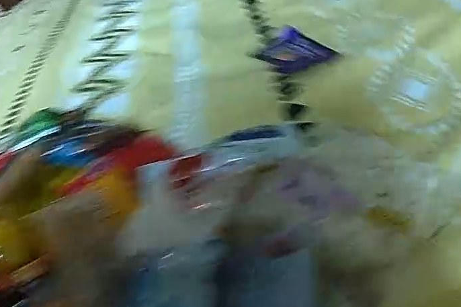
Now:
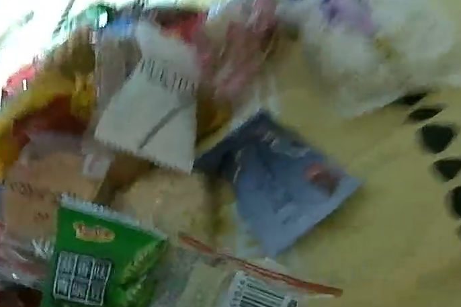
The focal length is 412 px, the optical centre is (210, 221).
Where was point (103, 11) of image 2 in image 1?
[51, 121]
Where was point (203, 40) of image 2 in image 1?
[141, 193]
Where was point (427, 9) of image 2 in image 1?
[361, 163]
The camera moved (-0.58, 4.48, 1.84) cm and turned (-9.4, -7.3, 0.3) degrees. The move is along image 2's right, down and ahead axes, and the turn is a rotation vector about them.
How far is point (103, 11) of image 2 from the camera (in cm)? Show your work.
Match in image 1: (51, 121)
Lens distortion: too large to triangulate
Depth: about 35.4 cm
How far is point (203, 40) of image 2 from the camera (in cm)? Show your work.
Match in image 1: (141, 193)
Lens distortion: too large to triangulate
Depth: about 20.8 cm
